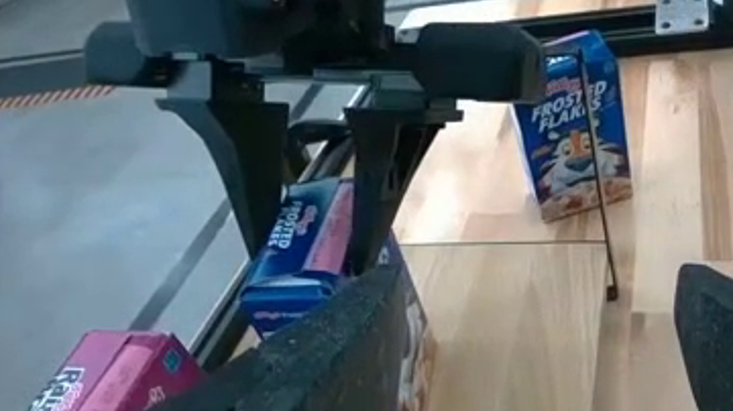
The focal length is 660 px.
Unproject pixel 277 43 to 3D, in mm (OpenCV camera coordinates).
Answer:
(-28, -52, 218)

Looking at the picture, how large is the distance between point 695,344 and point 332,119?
64.0cm

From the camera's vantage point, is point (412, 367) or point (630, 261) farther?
point (630, 261)

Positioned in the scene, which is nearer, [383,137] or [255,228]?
[383,137]

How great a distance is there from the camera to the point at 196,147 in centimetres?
274.5

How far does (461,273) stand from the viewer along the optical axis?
0.409 meters

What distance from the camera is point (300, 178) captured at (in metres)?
0.619

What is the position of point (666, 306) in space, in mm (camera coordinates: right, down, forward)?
(186, 63, 387)

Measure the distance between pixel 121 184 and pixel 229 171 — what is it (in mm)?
2587

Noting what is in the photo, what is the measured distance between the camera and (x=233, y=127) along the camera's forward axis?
0.927 ft

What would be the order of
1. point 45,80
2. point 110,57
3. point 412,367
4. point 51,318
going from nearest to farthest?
point 110,57 → point 412,367 → point 51,318 → point 45,80

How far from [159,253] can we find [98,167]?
0.797m

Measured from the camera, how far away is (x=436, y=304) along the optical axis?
0.397 m

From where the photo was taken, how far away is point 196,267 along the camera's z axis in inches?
84.47

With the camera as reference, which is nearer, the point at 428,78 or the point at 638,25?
the point at 428,78

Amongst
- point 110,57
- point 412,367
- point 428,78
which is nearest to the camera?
point 428,78

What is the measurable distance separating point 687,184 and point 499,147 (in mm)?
168

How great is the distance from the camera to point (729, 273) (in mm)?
388

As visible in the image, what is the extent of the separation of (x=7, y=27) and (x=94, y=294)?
3564 mm

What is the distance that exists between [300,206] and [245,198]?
2.3cm

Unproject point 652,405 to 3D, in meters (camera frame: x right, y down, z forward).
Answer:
(0.156, 0.110, 0.344)

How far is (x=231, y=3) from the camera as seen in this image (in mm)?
204

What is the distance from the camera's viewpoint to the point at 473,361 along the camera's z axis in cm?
35.6
